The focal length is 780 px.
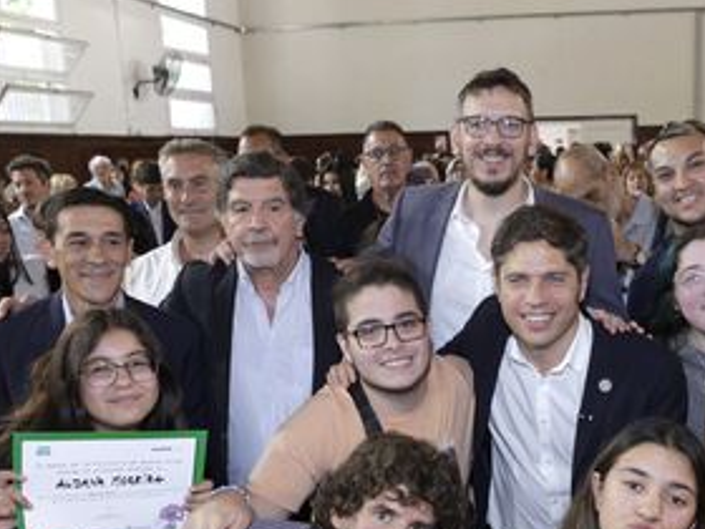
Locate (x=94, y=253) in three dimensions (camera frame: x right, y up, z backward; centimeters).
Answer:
(-78, 2, -251)

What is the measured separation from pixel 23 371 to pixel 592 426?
5.59 feet

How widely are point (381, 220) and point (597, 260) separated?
6.48ft

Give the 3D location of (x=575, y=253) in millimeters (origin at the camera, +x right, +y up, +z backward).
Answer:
(611, 28, -2082)

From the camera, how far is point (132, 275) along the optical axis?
373cm

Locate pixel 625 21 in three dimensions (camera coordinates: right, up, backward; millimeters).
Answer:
(5615, 4912, -15937)

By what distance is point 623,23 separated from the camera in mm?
15937

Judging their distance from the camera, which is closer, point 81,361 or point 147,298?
point 81,361

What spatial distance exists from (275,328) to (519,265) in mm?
921

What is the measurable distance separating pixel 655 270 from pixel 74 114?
1236 centimetres

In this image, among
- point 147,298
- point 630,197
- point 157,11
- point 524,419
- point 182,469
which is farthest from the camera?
point 157,11

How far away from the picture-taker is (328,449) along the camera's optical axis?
78.8 inches

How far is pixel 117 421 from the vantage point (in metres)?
1.92

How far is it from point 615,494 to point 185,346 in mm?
1391

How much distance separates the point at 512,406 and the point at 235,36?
1709 centimetres

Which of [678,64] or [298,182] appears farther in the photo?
[678,64]

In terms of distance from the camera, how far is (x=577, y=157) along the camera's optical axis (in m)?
4.54

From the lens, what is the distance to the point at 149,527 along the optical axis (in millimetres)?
1799

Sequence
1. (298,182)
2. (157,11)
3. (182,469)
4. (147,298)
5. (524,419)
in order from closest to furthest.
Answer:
(182,469) < (524,419) < (298,182) < (147,298) < (157,11)

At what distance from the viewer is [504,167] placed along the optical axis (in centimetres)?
288

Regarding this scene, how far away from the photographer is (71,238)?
2.52 meters

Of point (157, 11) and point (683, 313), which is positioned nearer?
point (683, 313)

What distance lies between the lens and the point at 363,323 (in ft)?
6.58
